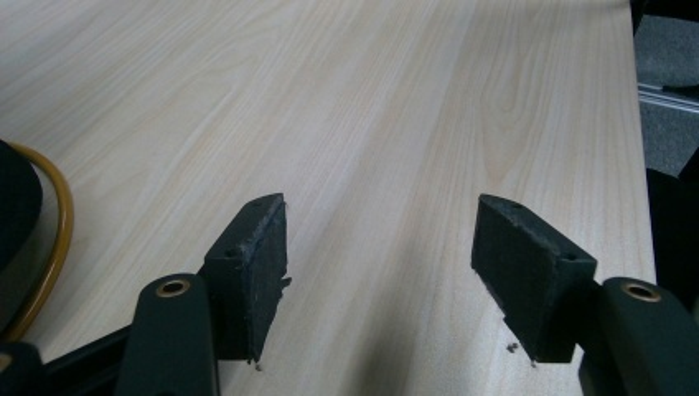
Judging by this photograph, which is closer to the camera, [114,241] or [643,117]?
[114,241]

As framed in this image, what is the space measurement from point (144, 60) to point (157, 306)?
230mm

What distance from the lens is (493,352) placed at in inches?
5.24

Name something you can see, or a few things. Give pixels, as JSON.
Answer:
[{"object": "ring", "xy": [60, 223]}]

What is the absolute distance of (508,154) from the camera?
7.33 inches

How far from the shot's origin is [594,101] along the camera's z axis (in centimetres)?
20.7

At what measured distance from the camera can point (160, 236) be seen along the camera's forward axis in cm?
16.3

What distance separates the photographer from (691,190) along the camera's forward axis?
309 millimetres

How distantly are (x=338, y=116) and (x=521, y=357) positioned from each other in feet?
0.476

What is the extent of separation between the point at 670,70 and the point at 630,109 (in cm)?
144.5

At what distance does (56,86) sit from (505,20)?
0.302 meters

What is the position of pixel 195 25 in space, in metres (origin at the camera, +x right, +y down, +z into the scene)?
(-0.112, -0.125, 0.258)

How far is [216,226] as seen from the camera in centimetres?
16.5

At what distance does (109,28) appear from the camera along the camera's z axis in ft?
0.848

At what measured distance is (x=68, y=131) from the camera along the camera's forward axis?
7.92 inches

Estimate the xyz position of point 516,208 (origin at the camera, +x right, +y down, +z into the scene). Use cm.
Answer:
(4.2, 0.3, 9.0)

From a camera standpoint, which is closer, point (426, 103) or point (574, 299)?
point (574, 299)
